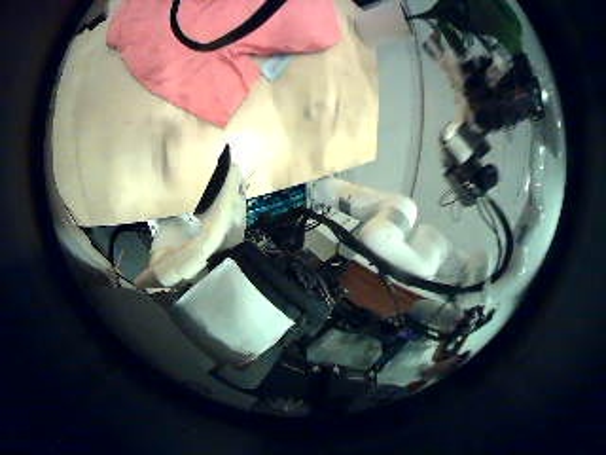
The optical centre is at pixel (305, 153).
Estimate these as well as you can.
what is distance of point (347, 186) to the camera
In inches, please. Looks like 16.0in.
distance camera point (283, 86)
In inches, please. That's 12.6in.
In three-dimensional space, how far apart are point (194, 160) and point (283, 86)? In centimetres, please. Roughly 25.0cm in a straight line.
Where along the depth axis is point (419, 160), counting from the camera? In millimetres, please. Around 849mm.
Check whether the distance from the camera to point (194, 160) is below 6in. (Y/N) N
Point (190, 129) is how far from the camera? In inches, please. Close to 8.5in.
